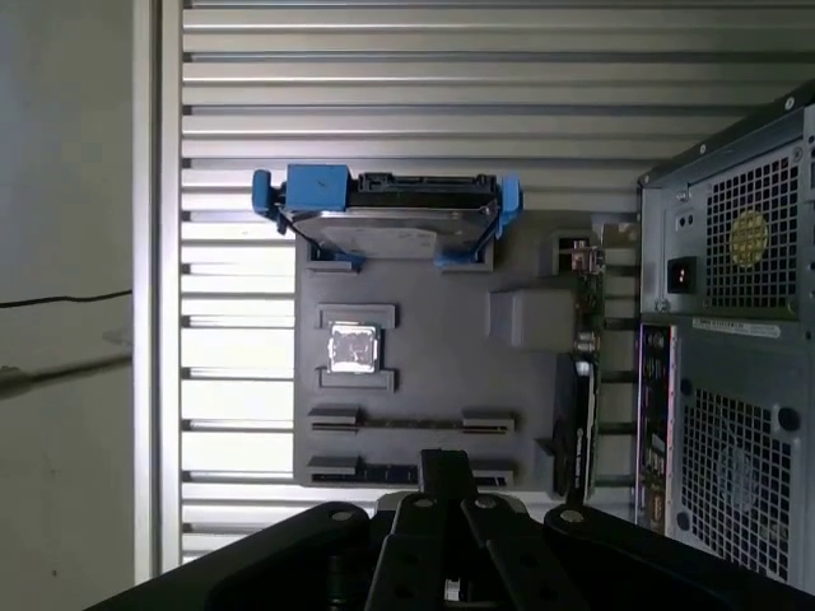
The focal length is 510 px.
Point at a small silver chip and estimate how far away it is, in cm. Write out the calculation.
Location: (352, 343)
Endpoints: (327, 347), (378, 349)
Apparent size = √((378 − 327)² + (349 − 347)²) = 51 px
True size ≈ 3.6 cm
Distance = focal length × true size / apparent size = 510 × 3.6 / 51 = 36.0 cm
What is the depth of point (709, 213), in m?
0.307
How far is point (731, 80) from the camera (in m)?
0.367
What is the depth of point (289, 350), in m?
0.374
